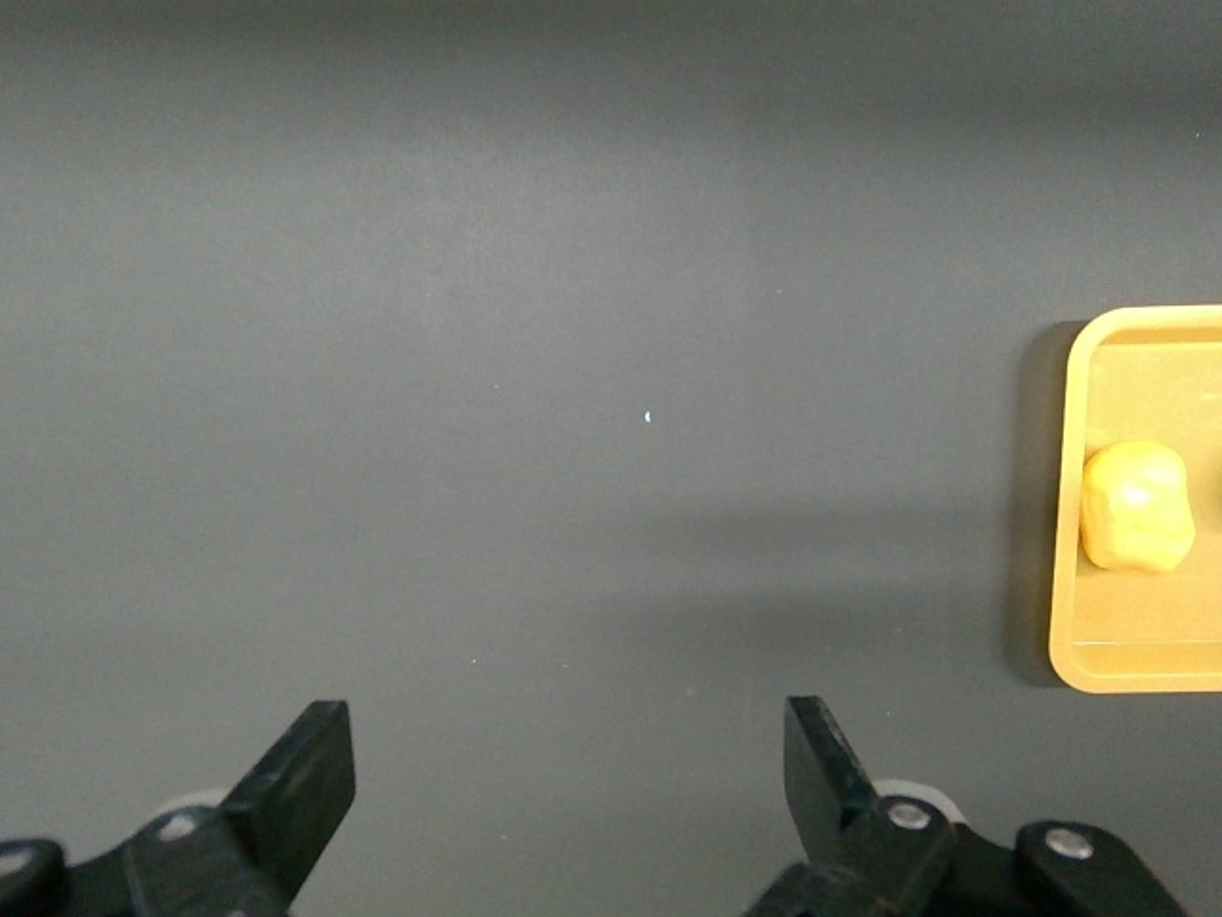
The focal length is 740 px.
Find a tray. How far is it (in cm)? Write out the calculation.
Position in the image: (1142, 381)
Endpoints: (1136, 308), (1136, 690)
Apparent size = 690 - 308 = 382 px
Physical size ≈ 26.6 cm
Depth = focal length × physical size / apparent size = 740 × 26.6 / 382 = 51.5 cm
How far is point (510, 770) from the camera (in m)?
0.559
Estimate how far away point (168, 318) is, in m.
0.512
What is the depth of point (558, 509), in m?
0.529
